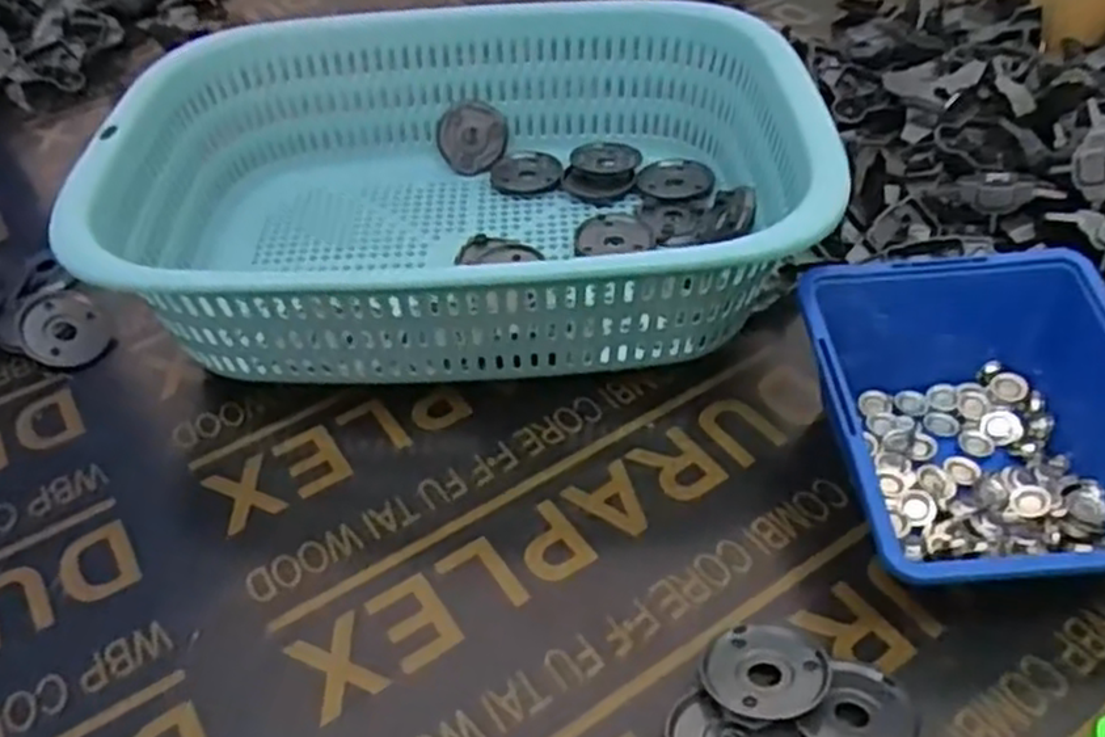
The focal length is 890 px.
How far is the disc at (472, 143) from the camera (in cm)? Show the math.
Edges: (471, 100), (471, 176)
True size ≈ 4.6 cm
Size in pixels = 176 - 100 = 76 px
Depth = focal length · true size / size in pixels = 890 · 4.6 / 76 = 53.9 cm
